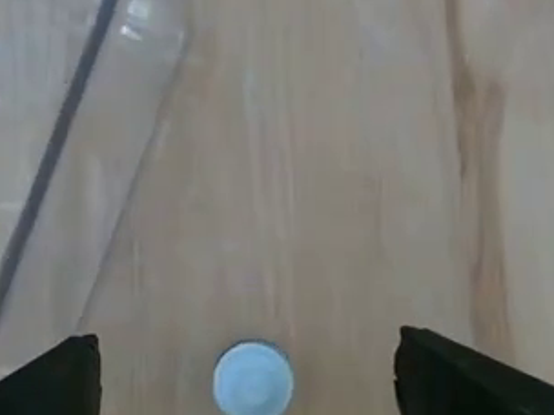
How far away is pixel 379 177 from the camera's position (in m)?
0.174

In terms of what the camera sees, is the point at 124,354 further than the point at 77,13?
No

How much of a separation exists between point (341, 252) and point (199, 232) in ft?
0.132

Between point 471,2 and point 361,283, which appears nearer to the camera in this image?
point 361,283

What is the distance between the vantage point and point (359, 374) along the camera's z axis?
16.1 centimetres

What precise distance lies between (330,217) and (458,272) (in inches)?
1.47

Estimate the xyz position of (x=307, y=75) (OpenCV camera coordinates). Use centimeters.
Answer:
(0.8, -3.9, 18.0)

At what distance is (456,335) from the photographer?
165 mm

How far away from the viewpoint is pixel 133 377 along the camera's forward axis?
15.6 cm

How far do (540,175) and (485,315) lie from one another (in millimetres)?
43

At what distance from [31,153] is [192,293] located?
64 mm

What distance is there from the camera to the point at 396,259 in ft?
0.554

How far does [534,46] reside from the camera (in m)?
0.186

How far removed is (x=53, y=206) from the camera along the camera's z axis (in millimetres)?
165

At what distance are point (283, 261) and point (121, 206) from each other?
0.049 meters

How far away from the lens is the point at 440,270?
16.9 cm

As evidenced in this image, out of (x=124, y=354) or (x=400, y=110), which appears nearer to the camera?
(x=124, y=354)

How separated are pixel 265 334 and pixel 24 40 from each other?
4.55 inches

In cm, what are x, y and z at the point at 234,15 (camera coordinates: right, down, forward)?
(-1.4, -5.8, 18.2)

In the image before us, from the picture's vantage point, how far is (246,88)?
0.177 metres

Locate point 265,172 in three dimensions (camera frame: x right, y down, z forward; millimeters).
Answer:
(-4, -10, 172)
